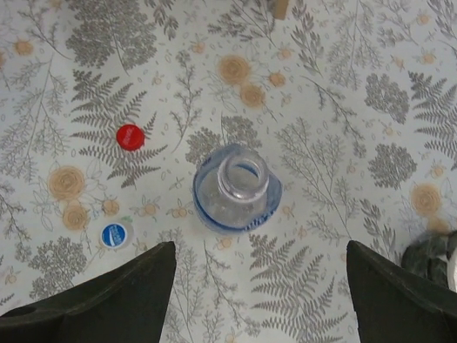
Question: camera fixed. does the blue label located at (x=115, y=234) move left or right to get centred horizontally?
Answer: Right

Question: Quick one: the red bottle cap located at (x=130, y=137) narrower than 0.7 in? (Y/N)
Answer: N

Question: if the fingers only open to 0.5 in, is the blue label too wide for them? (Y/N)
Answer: Y

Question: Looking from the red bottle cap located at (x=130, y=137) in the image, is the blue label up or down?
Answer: Down

